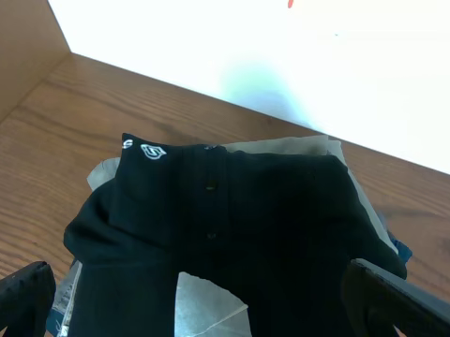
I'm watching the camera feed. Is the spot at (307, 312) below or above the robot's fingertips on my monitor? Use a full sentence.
In the frame, the spot at (307, 312) is below the robot's fingertips.
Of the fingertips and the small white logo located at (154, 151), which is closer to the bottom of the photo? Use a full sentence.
The fingertips are nearer the bottom of the photo than the small white logo located at (154, 151).
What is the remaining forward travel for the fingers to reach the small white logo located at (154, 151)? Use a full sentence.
The along-axis distance from the fingertips to the small white logo located at (154, 151) works out to 17.4 cm.
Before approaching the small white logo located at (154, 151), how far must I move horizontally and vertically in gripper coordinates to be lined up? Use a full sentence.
The sideways and vertical offset from the gripper's axis to the small white logo located at (154, 151) is 3.9 cm left and 3.1 cm down.
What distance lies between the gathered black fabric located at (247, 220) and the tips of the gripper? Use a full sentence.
The straight-line distance between the gripper tips and the gathered black fabric is 13.9 cm.
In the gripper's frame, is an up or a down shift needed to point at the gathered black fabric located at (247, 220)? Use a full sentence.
In the tool frame, pointing straight at the gathered black fabric located at (247, 220) requires the gripper to move down.
